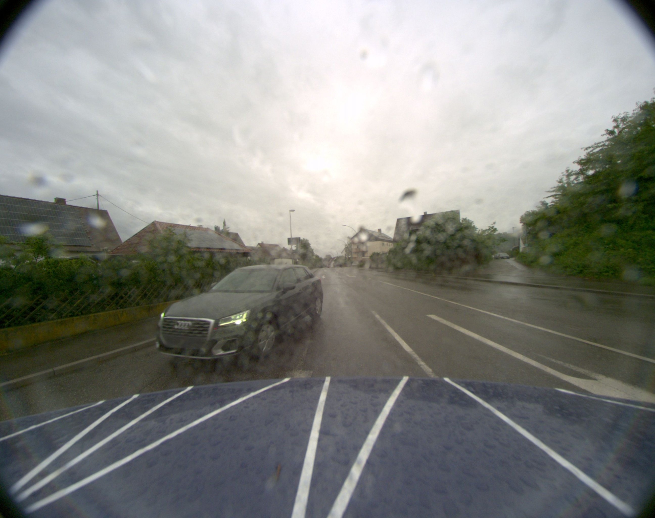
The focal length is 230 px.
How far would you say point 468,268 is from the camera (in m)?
20.5

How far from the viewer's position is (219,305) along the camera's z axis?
3875mm

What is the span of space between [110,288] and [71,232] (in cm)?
2435

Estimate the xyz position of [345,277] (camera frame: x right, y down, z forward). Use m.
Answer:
(1.60, 1.53, 22.50)

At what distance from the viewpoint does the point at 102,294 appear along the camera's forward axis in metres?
5.87

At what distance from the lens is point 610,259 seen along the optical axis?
11044mm

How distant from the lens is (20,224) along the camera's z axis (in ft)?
62.5

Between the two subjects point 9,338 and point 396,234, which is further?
point 396,234

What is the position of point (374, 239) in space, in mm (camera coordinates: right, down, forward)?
(13542, -6603, 68155)

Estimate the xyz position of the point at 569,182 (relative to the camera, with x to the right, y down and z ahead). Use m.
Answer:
(17.67, -5.78, 16.88)

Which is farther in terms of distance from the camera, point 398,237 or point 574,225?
point 398,237

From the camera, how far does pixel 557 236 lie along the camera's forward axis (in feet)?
60.4

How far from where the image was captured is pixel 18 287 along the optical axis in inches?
180

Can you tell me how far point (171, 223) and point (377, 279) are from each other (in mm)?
17526

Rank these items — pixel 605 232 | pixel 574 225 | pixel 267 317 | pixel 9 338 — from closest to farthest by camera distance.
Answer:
pixel 267 317, pixel 9 338, pixel 605 232, pixel 574 225

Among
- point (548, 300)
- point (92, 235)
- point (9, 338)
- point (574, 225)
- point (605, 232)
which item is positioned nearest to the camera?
point (9, 338)

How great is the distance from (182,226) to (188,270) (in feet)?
45.4

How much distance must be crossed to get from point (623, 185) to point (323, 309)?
16.4 meters

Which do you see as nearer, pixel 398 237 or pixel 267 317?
pixel 267 317

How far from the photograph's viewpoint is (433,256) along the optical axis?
72.5ft

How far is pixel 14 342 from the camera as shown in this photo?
14.5 ft

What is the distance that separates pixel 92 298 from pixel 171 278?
6.33 feet

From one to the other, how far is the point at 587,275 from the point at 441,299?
888 cm
